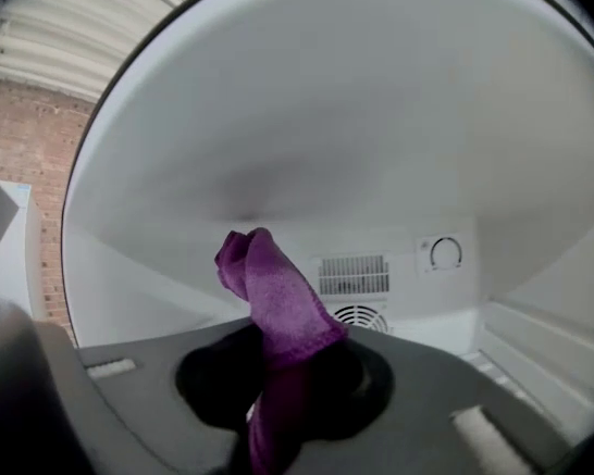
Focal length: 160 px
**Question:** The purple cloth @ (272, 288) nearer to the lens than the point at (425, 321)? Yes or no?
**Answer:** Yes.

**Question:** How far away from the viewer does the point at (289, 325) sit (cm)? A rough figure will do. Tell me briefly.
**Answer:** 8cm.

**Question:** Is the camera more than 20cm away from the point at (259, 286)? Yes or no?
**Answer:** No.

